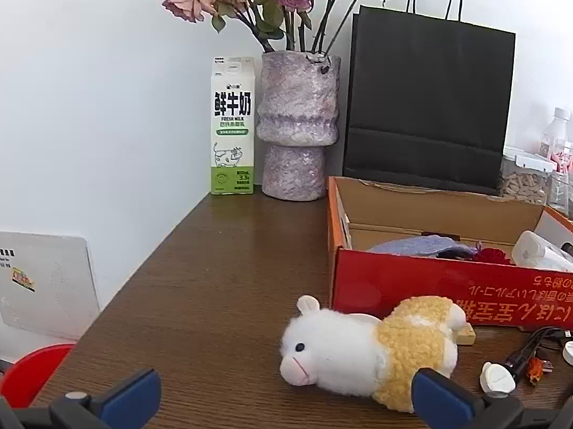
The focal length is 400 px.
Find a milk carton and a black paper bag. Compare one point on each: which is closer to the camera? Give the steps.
Milk carton: at (231, 127), depth ~ 60.2 cm
Black paper bag: at (427, 105), depth ~ 53.8 cm
Depths: 53.8 < 60.2
Closer to the camera: black paper bag
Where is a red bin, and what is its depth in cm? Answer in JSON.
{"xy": [31, 374], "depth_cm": 86.5}
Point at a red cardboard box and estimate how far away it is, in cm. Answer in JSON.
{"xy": [475, 290], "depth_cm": 31.1}
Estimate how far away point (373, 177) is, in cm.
60.0
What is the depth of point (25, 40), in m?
0.628
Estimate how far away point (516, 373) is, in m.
0.270
